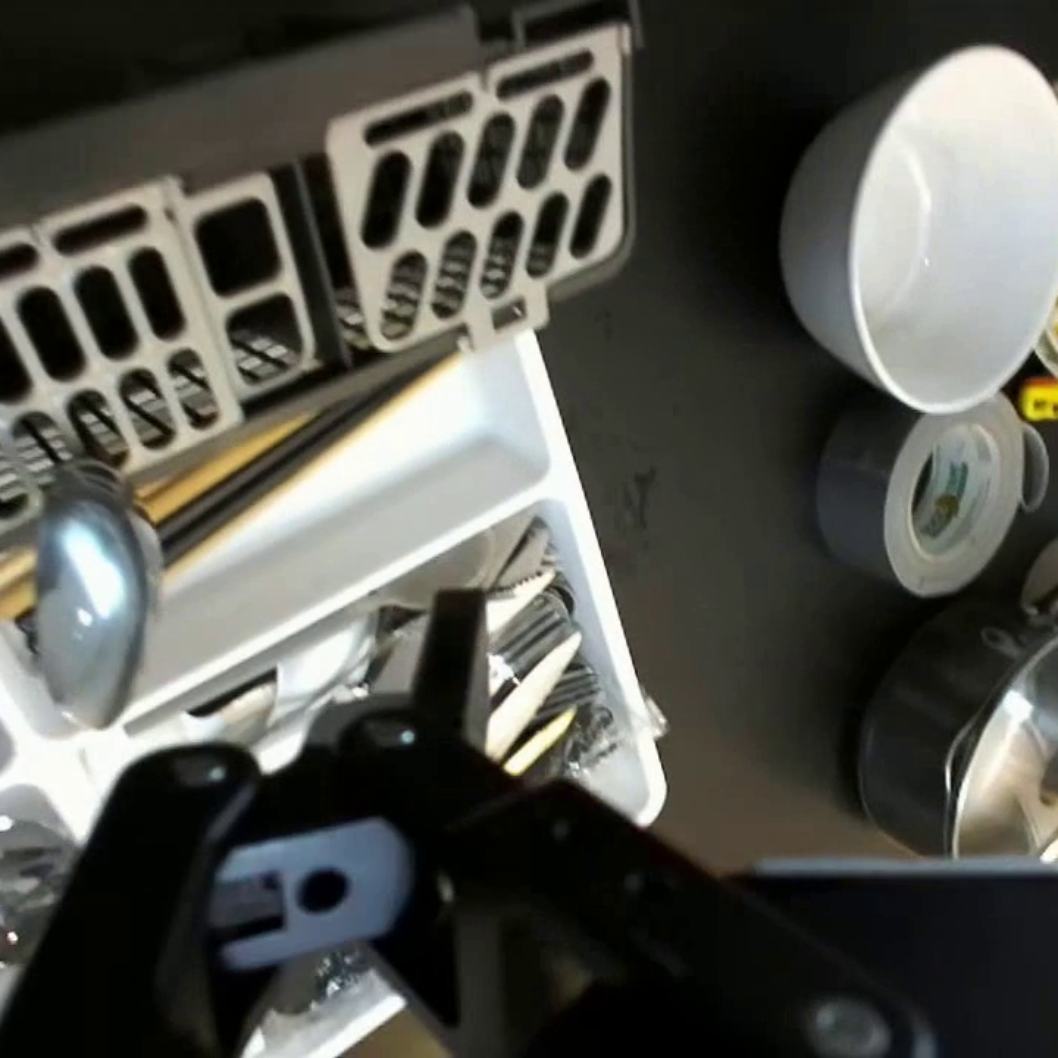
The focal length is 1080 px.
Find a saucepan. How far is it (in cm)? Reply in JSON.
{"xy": [911, 758], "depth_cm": 67.5}
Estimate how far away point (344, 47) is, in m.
0.239
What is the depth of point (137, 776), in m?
0.107
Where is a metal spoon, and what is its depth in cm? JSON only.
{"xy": [96, 587], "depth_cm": 23.3}
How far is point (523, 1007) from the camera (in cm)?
10.0
